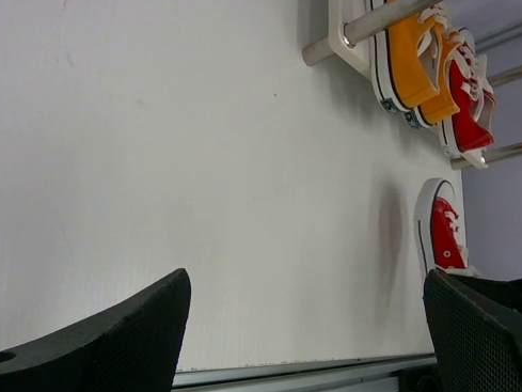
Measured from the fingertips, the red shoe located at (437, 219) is 17.3 inches away.
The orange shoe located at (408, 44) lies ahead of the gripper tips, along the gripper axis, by 16.3 inches.
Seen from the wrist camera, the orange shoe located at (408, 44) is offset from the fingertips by 4.7 inches right.
